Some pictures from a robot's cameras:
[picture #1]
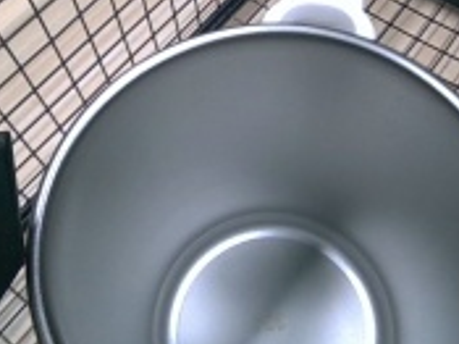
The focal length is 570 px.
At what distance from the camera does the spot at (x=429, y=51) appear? Along the camera's viewing axis, the spot at (x=429, y=51) is 9.5 in out.
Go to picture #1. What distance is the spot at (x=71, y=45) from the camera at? The spot at (x=71, y=45) lies at roughly 9.9 in from the camera.
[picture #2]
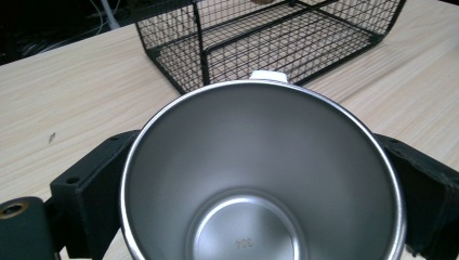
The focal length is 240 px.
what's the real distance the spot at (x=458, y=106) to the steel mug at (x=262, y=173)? The direct distance between the spot at (x=458, y=106) and the steel mug at (x=262, y=173) works out to 12.2 in.
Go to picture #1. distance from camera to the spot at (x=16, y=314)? The estimated depth of the spot at (x=16, y=314) from the camera is 8.0 in.
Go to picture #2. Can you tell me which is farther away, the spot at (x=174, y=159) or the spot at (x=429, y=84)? Comparing the spot at (x=174, y=159) with the spot at (x=429, y=84), the object at greater depth is the spot at (x=429, y=84).
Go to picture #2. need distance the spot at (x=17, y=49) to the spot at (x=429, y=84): The spot at (x=17, y=49) and the spot at (x=429, y=84) are 82.7 in apart.
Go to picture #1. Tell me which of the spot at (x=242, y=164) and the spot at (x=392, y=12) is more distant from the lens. In terms of distance to the camera, between the spot at (x=242, y=164) and the spot at (x=392, y=12) the larger belongs to the spot at (x=392, y=12).
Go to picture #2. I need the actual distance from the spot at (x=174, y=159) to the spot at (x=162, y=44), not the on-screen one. In the real scene, the spot at (x=174, y=159) and the spot at (x=162, y=44) are separated by 13.0 in, point to point.
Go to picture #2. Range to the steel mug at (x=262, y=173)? The steel mug at (x=262, y=173) lies at roughly 4.0 in from the camera.
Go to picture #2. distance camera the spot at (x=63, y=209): The camera is separated from the spot at (x=63, y=209) by 2.4 in.
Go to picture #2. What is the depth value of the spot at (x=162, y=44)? The camera sees the spot at (x=162, y=44) at a depth of 14.6 in.
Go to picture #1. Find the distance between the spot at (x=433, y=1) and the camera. The z-distance from the camera to the spot at (x=433, y=1) is 9.9 in.
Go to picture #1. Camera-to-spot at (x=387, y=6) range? In camera coordinates, the spot at (x=387, y=6) has a depth of 9.9 in.
